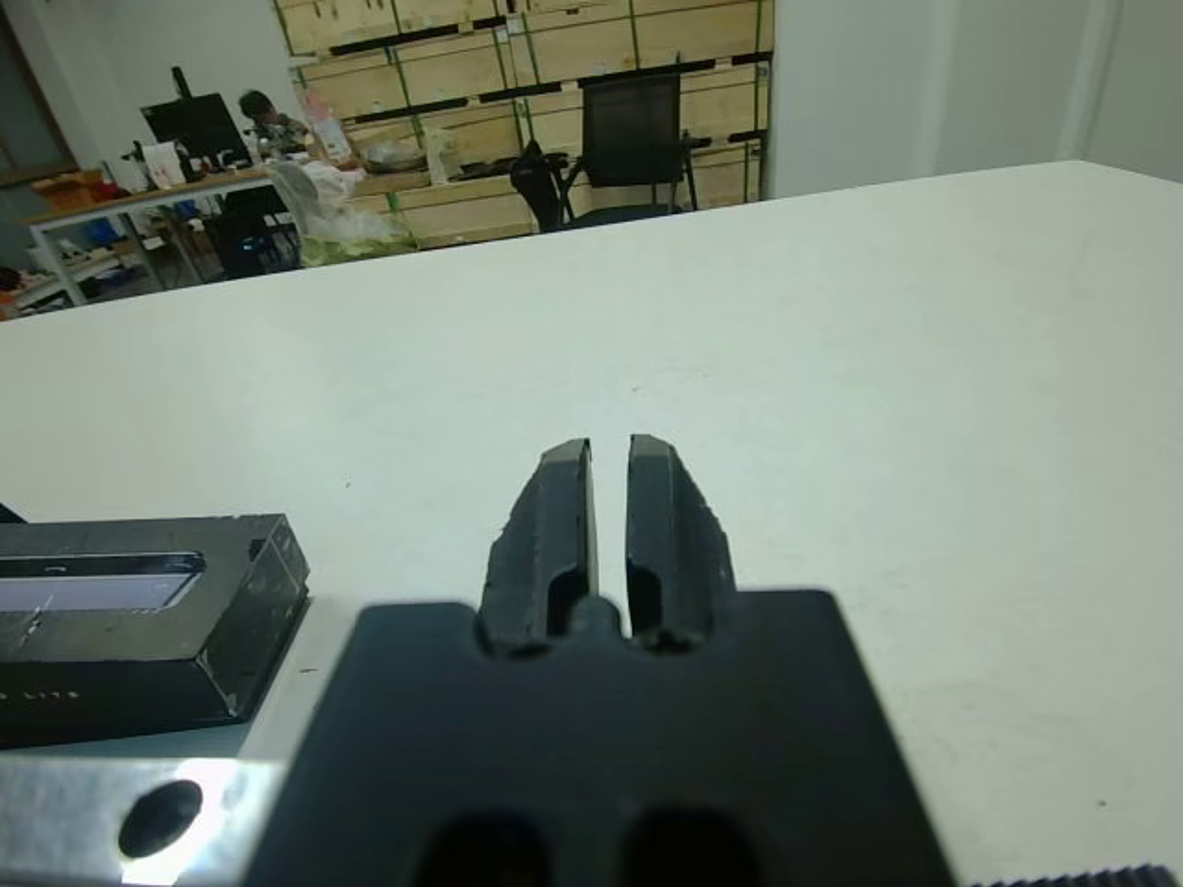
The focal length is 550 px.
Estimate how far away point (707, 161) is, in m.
2.45
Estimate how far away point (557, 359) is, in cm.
32.8
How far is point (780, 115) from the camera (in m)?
2.24
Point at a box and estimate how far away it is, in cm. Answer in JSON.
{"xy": [145, 627], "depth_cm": 14.2}
